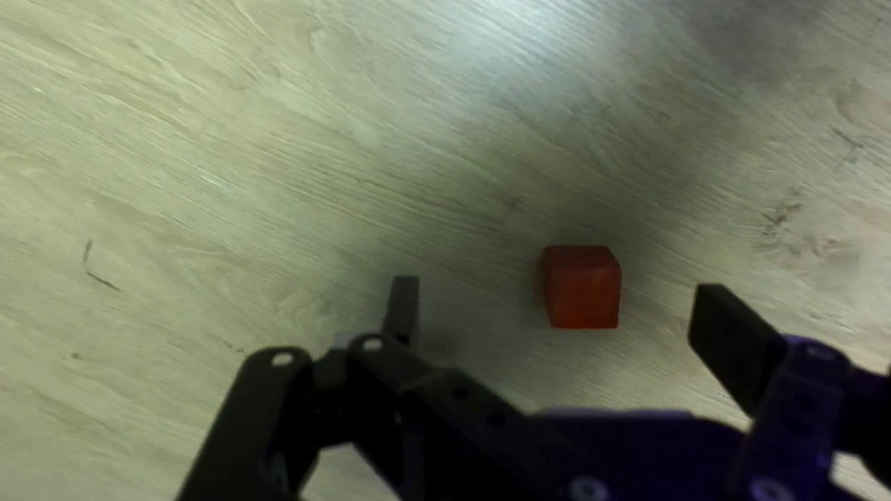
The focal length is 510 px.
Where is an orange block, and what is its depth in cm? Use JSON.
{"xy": [584, 296], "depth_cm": 28.9}
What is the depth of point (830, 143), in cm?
29.4
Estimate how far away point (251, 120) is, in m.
0.316
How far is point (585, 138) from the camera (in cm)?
30.4
